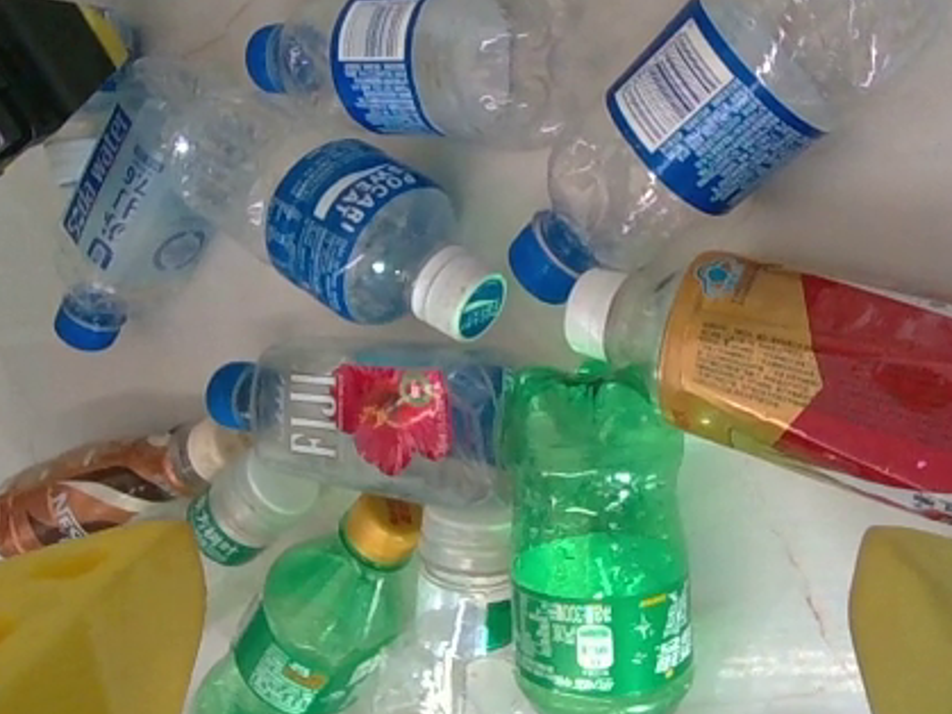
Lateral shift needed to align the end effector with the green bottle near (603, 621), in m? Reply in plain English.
The lateral move that lines the hand up with the green bottle near (603, 621) is 0.025 m to the right.
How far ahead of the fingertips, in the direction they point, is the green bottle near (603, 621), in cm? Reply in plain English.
The remaining forward travel before the fingers are even with the green bottle near (603, 621) is 12.7 cm.
